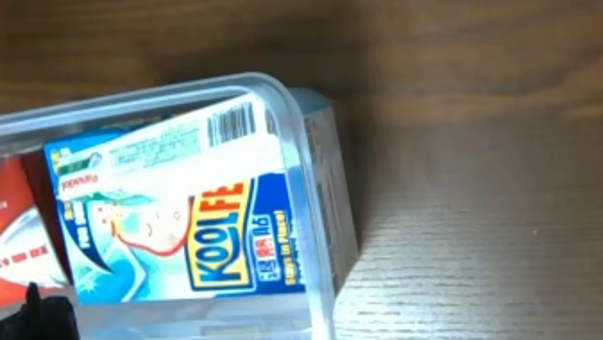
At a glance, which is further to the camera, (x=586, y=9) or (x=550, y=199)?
(x=550, y=199)

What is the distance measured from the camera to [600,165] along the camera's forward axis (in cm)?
28.9

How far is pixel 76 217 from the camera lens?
0.362 meters

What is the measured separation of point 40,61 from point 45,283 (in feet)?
0.462

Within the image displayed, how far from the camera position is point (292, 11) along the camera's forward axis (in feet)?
1.078

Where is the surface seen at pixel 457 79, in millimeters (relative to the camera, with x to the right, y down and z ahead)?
(84, -49, 305)

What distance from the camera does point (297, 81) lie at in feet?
1.102

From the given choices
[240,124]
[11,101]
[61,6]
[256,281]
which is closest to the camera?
[240,124]

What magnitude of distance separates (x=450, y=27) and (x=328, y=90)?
77mm

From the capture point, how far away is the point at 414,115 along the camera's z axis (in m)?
0.316

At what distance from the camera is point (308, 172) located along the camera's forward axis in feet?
0.817

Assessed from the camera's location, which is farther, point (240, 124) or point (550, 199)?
point (550, 199)

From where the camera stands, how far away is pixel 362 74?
322 millimetres

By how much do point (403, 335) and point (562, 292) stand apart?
0.094 m

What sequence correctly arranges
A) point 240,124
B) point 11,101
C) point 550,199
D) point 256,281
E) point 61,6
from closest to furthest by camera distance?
1. point 240,124
2. point 550,199
3. point 256,281
4. point 61,6
5. point 11,101

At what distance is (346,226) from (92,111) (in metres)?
0.139

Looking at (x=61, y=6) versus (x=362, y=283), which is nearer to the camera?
(x=362, y=283)

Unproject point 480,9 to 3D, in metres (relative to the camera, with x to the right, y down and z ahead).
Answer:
(0.094, -0.084, 0.294)

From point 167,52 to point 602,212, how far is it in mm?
266

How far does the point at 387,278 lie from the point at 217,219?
4.06 inches

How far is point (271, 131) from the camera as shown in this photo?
253mm

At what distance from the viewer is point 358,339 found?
1.160 feet

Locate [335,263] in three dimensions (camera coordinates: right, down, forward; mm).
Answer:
(18, 47, 293)
